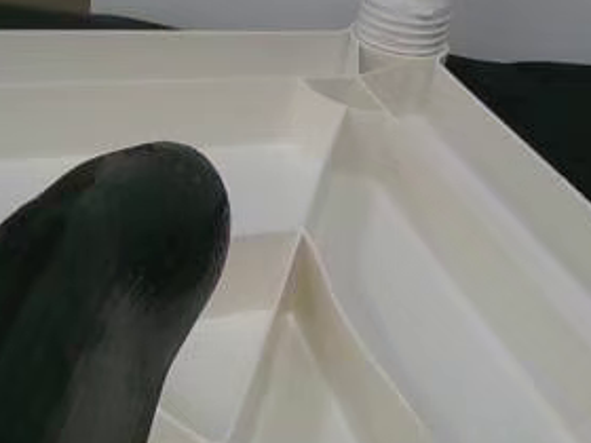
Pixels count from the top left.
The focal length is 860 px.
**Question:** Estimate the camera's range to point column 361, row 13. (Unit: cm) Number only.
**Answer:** 43.0

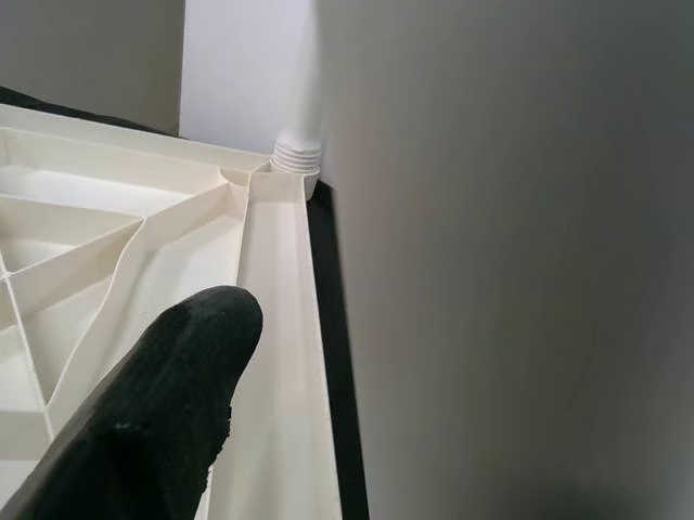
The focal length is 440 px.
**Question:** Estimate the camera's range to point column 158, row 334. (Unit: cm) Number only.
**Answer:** 7.6

